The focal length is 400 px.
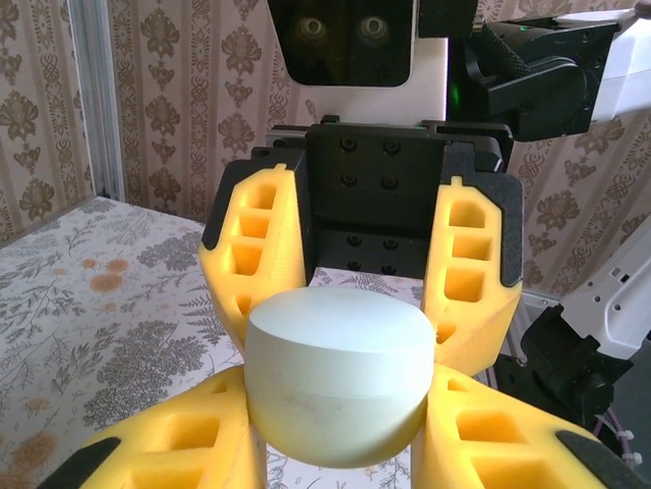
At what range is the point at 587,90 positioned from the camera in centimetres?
21.4

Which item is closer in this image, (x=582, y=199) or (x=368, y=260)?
(x=368, y=260)

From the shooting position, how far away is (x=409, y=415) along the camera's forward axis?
7.1cm

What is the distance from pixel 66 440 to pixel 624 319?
518mm

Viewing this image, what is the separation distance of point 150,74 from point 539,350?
0.720 m

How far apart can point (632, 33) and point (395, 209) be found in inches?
6.77

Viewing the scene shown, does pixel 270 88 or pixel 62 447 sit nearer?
pixel 62 447

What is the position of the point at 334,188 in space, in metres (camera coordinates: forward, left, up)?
(0.160, -0.002, 0.023)

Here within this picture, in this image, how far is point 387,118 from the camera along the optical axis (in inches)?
6.13

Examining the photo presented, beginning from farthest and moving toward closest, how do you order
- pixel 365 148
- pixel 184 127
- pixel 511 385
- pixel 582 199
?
pixel 184 127
pixel 582 199
pixel 511 385
pixel 365 148

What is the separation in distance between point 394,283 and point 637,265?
36.0cm

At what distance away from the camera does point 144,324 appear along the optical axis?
493 millimetres

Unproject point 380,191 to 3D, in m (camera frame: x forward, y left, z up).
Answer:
(0.156, -0.020, 0.021)

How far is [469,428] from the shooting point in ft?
0.231

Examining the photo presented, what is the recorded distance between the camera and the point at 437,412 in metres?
0.069

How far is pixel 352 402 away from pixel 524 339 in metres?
0.427

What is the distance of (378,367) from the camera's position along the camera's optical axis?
0.067 metres

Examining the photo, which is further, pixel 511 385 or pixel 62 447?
pixel 511 385

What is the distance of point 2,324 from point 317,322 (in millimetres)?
537

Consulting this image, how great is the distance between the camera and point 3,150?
57.4 centimetres

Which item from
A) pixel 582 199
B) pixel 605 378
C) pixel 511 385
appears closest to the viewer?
pixel 605 378

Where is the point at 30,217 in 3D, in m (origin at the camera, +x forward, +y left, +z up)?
(0.648, 0.494, 0.046)

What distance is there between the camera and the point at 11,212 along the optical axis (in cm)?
61.2
